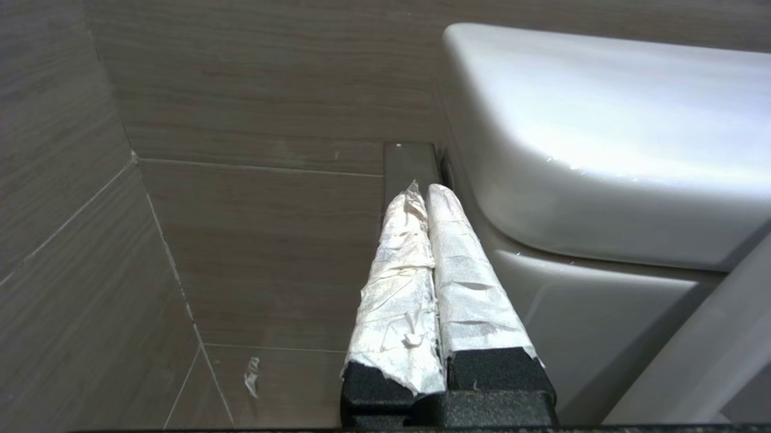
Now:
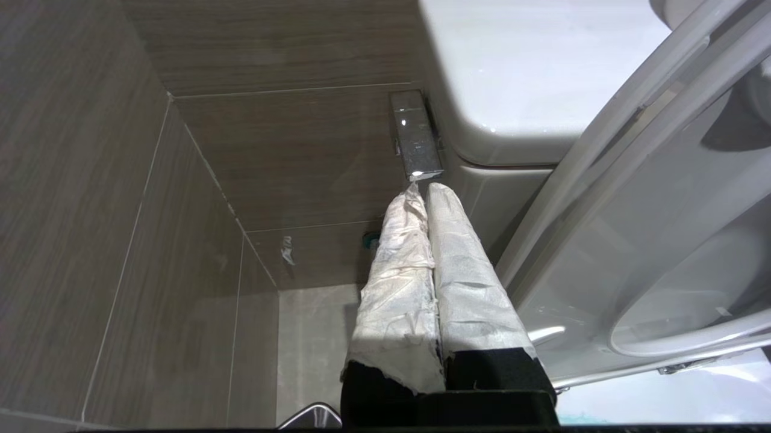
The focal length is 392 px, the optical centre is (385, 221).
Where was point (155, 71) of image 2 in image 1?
[119, 123]
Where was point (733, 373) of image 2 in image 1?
out of view
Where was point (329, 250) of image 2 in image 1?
[306, 384]
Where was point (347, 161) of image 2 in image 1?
[342, 268]
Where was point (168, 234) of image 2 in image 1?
[49, 327]
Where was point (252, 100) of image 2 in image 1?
[232, 175]
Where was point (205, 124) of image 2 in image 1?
[171, 197]
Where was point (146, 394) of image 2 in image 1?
out of view
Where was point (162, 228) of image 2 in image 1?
[40, 315]
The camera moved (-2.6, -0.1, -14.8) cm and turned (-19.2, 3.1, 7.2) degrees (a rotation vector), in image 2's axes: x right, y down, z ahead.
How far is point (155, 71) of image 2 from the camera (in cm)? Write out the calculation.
In image 1: (119, 123)
Lens distortion: small
Corrected for the turn = (119, 123) rotated by (19.2, -3.1, -7.2) degrees = (23, 2)
Disparity in x = 23 - 155 = -132 px
Pixels from centre = 23 - 385 = -362 px
Depth = (focal length * move right - pixels from centre * move ahead) / disparity = (392 * (-2.6) - (-362) * (-14.8)) / (-132) = (-1019.2 - 5357.6) / (-132) = -6376.8 / (-132) = 48.3 cm
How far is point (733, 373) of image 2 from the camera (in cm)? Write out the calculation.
In image 1: out of view, so can't triangulate
Estimated depth: about 44.4 cm
